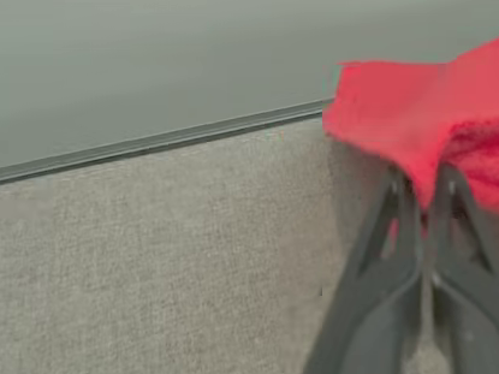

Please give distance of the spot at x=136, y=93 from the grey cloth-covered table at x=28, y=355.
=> About 33.6 cm
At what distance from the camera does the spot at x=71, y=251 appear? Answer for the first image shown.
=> About 27.1 cm
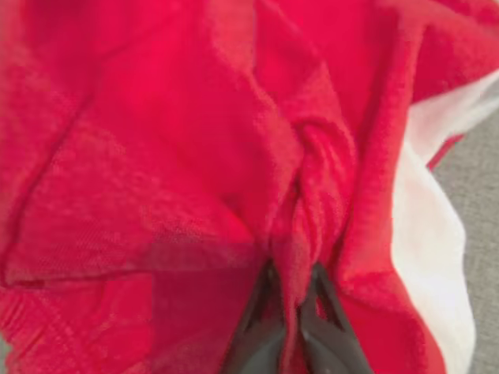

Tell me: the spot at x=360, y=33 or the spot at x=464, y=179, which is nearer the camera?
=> The spot at x=360, y=33
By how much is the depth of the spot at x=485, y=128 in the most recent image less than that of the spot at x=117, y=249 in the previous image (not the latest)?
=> 14.4 cm
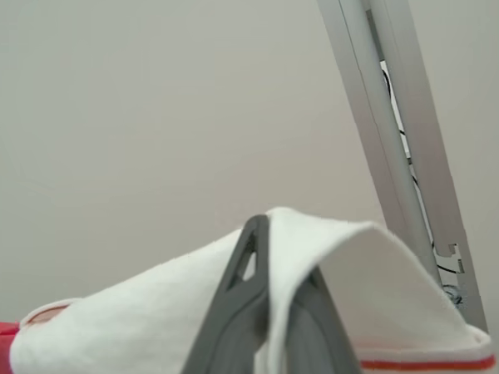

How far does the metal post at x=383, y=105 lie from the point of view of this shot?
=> About 35.8 cm
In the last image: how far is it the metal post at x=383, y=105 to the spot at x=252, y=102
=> About 12.9 cm
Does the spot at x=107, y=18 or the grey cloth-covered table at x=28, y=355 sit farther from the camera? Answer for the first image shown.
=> The spot at x=107, y=18
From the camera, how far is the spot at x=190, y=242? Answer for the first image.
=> About 26.4 cm
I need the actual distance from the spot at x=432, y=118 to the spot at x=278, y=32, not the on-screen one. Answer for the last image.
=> About 15.7 cm
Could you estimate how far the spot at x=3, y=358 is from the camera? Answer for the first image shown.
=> About 24.7 cm
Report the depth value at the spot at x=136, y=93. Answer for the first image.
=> About 55.1 cm
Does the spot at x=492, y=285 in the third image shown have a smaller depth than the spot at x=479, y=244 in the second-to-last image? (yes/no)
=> No
